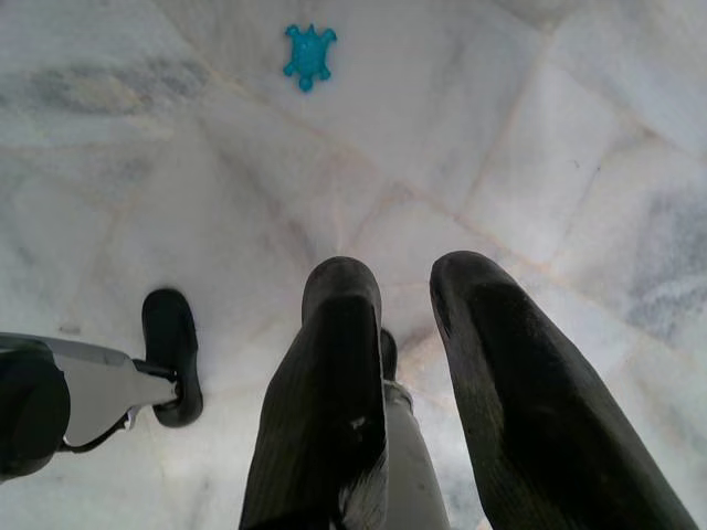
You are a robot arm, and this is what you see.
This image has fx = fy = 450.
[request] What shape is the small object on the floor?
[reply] A turtle shape
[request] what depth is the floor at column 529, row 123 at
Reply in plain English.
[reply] It's about 0.627 meters away.
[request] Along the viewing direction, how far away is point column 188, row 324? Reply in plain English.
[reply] Roughly 0.620 meters from the viewpoint.
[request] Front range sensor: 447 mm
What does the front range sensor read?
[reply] 447 mm
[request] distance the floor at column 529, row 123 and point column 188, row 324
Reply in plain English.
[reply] roughly 0.558 meters
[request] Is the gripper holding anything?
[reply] No, the gripper isn't holding or touching anything.
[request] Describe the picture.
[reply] Two dark gripper fingers point out over a pale marble floor with a small teal turtle lying on it, and parts of a grey and black device are visible at the lower left.
